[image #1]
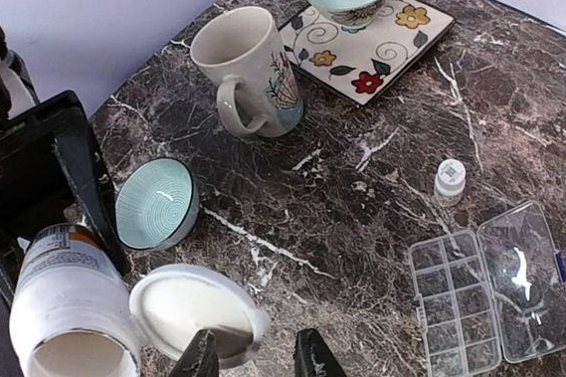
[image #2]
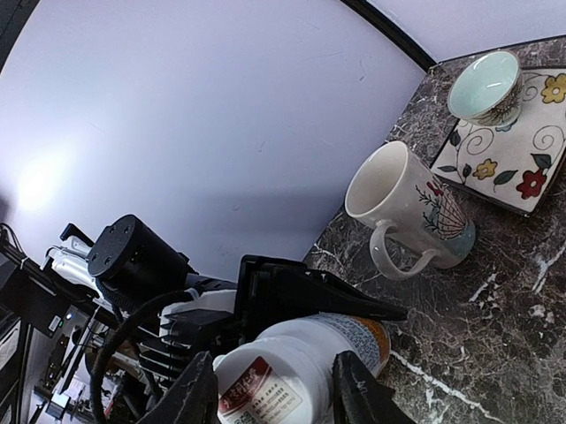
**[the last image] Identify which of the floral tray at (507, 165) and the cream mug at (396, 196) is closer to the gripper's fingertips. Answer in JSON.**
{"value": "cream mug"}

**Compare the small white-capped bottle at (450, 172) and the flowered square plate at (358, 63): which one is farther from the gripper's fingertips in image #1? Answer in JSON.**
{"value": "flowered square plate"}

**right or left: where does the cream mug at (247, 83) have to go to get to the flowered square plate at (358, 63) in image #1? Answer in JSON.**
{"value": "right"}

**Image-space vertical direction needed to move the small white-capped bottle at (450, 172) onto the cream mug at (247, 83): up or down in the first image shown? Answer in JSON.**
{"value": "up"}

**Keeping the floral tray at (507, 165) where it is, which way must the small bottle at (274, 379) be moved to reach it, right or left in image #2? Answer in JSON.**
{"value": "right"}

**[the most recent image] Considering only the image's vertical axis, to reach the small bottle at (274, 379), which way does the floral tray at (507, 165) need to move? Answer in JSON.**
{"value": "down"}

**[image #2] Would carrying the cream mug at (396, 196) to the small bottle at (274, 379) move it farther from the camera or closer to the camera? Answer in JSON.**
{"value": "closer"}

